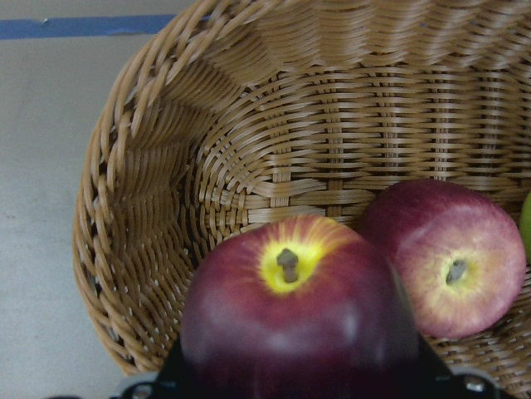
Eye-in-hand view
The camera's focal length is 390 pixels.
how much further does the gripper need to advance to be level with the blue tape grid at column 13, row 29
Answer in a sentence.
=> Measured along the approach axis, the fingertips are short of the blue tape grid at column 13, row 29 by 5.9 centimetres.
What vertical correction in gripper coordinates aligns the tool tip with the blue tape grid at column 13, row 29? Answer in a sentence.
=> For the arm to point straight at the blue tape grid at column 13, row 29, its up/down shift in the gripper's frame is 14.2 centimetres up.
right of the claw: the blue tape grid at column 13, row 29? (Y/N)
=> N
